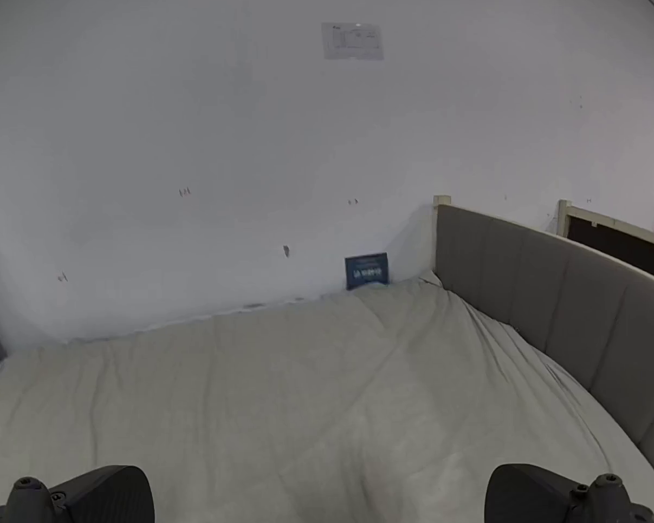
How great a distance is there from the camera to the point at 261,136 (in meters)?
1.045

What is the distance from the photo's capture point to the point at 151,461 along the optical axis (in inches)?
17.33

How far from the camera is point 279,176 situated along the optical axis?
109.7 cm

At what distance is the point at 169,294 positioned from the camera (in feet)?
3.661

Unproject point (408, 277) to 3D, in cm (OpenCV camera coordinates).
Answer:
(35.1, 6.2, 129.3)

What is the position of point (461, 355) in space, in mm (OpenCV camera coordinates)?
(327, 217, 670)

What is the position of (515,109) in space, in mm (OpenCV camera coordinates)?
(858, -751, 1174)

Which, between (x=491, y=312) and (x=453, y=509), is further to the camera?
(x=491, y=312)

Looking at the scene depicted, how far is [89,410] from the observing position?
0.568 metres

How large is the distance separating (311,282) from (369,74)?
85.0cm

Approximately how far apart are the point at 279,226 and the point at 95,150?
79.3cm

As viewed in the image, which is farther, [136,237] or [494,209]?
[494,209]

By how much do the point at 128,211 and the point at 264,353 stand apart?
765 millimetres

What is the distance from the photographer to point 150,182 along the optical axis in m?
1.001

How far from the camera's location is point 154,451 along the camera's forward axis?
1.525ft

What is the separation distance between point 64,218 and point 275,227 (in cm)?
88.3

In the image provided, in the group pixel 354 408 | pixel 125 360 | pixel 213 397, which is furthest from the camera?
pixel 125 360

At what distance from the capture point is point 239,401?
608 millimetres

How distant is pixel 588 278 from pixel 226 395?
82.8 cm

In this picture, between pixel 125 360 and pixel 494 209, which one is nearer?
pixel 125 360

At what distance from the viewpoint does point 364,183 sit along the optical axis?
1.162m

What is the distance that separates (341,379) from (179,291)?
78.9cm

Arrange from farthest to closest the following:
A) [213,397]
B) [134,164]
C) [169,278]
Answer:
[169,278]
[134,164]
[213,397]
